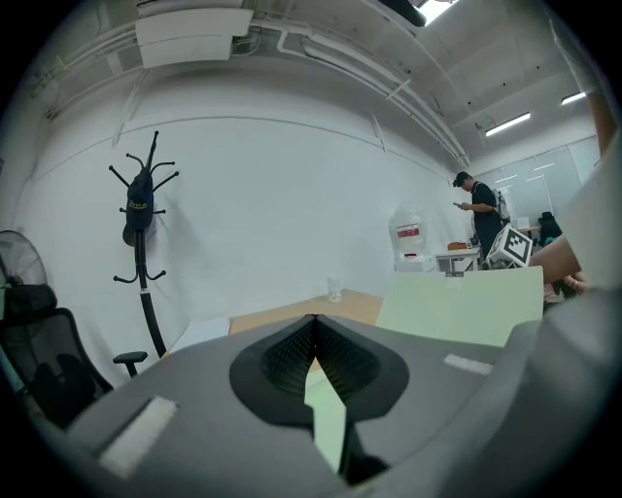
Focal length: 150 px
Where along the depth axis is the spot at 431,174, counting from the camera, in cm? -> 198.6 cm.
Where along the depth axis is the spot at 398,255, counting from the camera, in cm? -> 123.1 cm.
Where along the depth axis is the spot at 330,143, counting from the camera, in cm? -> 110.4 cm.
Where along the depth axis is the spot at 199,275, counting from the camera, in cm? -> 65.6 cm.
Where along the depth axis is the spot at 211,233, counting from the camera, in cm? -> 70.2 cm.
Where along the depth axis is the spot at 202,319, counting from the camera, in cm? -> 62.5 cm.
